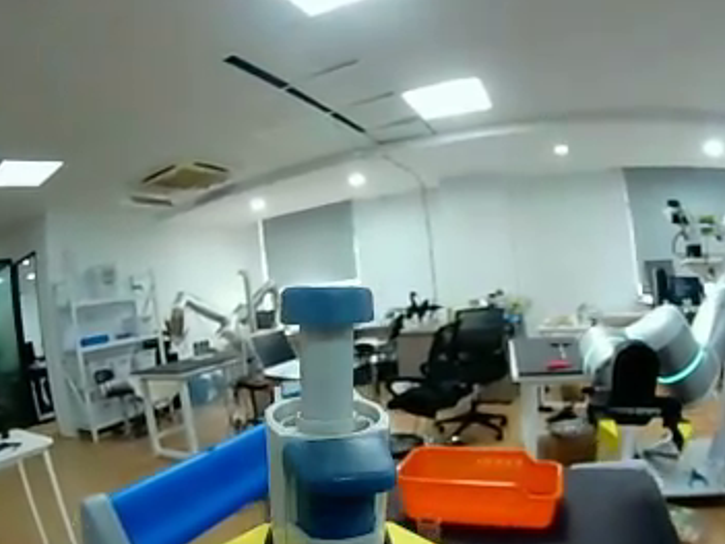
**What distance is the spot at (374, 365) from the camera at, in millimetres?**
2953 millimetres.

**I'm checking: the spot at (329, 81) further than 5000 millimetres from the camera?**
No.

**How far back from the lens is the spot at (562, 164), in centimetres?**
476.2 centimetres.

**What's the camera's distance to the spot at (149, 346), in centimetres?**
476.7 centimetres.

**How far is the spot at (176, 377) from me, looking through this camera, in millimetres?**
2962 millimetres.

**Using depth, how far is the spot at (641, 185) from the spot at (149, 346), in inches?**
250.6 inches.

